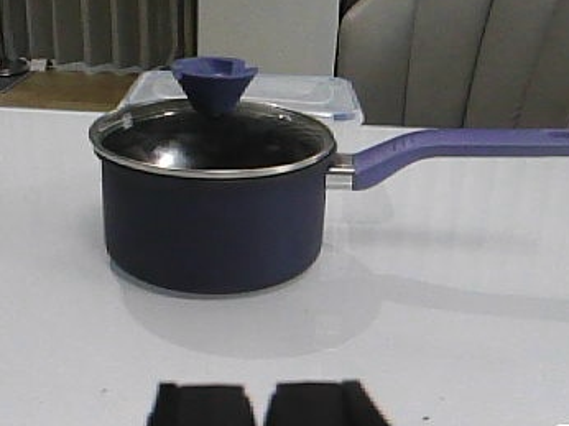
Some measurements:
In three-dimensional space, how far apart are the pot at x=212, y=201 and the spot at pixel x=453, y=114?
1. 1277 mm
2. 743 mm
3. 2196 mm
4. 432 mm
1. 1277 mm

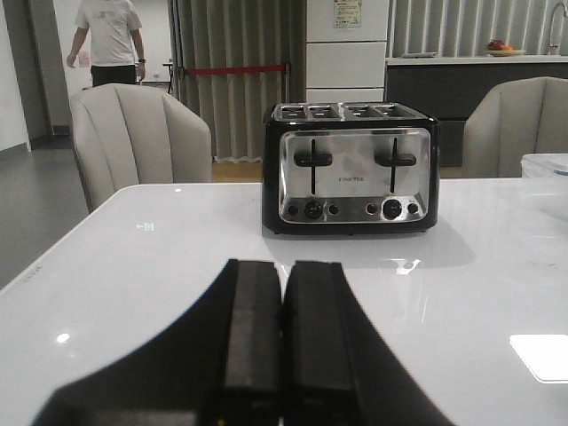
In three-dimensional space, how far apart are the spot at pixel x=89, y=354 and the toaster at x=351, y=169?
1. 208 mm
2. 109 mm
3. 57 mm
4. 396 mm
4. 396 mm

